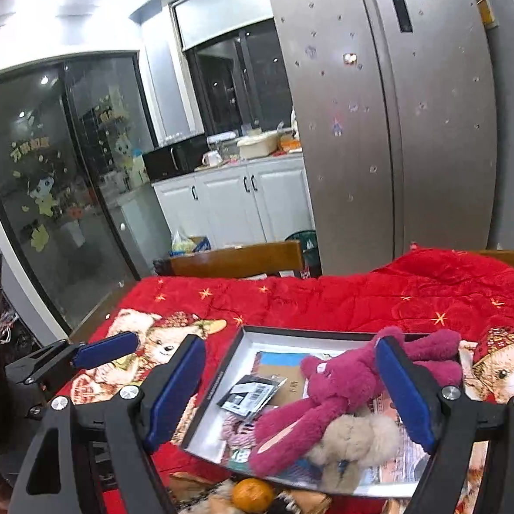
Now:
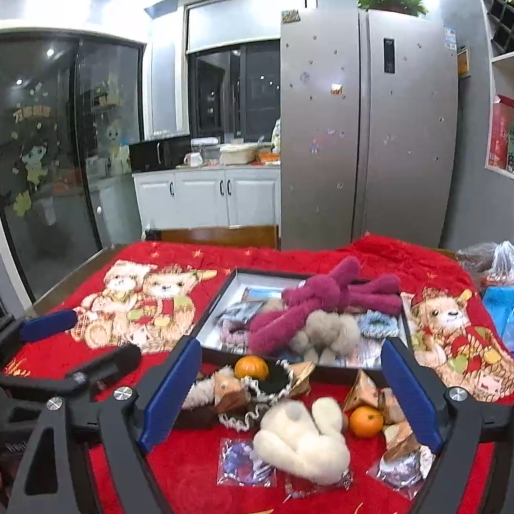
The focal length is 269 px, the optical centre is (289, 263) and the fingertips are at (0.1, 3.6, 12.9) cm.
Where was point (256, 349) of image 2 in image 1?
[260, 470]
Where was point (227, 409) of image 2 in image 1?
out of view
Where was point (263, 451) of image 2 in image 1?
out of view
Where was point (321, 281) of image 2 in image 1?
[346, 371]
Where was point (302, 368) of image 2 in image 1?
[312, 506]
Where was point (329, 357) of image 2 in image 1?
[355, 473]
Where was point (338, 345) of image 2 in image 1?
[367, 461]
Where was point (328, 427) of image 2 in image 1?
out of view
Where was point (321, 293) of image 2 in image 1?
[346, 392]
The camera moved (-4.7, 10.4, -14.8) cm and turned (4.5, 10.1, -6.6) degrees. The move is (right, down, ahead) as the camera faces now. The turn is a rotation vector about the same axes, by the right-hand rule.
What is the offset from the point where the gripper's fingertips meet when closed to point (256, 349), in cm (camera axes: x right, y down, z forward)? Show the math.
In image 1: (260, 470)
Lens distortion: too large to triangulate
Depth by eye ≈ 32.2 cm
Right of the camera ≈ -4.1 cm
Down from the camera ≈ 10.8 cm
Offset = (right, down, depth) - fingertips = (-4.1, 10.8, 32.2) - (0.1, 3.6, 12.9) = (-4.2, 7.2, 19.3) cm
Between the fingers? no
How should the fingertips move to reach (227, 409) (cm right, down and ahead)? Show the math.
In image 1: out of view, so can't triangulate
Depth by eye ≈ 26.8 cm
Right of the camera ≈ -7.1 cm
Down from the camera ≈ 16.6 cm
Offset = (right, down, depth) - fingertips = (-7.1, 16.6, 26.8) - (0.1, 3.6, 12.9) = (-7.2, 13.0, 13.9) cm
Between the fingers? no
